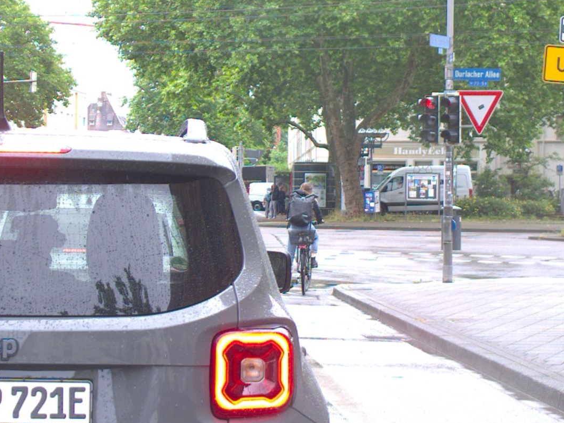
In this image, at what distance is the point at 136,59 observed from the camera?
74.5 meters

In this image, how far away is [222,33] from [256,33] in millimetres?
1560

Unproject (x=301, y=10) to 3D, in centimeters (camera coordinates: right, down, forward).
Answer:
(76, -795, 7221)

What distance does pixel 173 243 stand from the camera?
14.2ft

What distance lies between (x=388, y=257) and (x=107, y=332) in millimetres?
33722

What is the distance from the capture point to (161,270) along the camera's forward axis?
4.39 metres

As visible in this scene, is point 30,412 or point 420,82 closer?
point 30,412

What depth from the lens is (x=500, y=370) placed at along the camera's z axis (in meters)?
15.4

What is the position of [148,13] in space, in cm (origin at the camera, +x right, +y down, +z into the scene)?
(-546, -801, 7366)

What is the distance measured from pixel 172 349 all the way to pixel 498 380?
11.1 meters

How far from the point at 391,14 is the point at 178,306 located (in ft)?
220

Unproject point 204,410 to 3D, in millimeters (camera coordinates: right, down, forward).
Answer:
(-190, 484, 4441)

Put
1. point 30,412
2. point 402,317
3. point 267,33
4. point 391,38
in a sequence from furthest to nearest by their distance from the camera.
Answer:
point 391,38
point 267,33
point 402,317
point 30,412

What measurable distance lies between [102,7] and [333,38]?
1011cm

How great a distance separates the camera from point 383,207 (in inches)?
3008

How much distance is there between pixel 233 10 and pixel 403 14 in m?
6.73

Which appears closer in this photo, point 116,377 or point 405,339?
point 116,377

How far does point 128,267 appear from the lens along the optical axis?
175 inches

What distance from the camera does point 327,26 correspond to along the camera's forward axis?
7181cm

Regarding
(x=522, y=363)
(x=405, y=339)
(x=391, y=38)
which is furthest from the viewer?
(x=391, y=38)

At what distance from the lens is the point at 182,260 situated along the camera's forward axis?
4485 millimetres

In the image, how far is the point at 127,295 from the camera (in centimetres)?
451

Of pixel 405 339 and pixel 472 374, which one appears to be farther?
pixel 405 339
